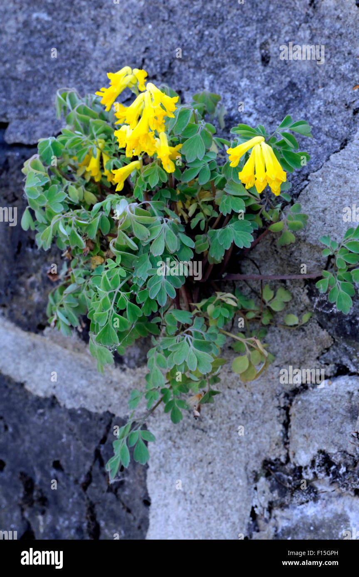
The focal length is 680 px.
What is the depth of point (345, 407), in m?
0.31
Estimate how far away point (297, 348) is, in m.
0.33
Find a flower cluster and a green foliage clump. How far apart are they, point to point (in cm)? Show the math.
Flower cluster: pixel (140, 121), depth ≈ 26.2 cm
Green foliage clump: pixel (160, 238), depth ≈ 27.4 cm
Offset in the image plane ≈ 4.6 cm
Depth offset = 27.4 - 26.2 = 1.2 cm
Total distance = sqrt(offset in the image plane^2 + depth offset^2) = sqrt(4.6^2 + 1.2^2) = 4.8 cm
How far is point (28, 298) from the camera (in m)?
0.38
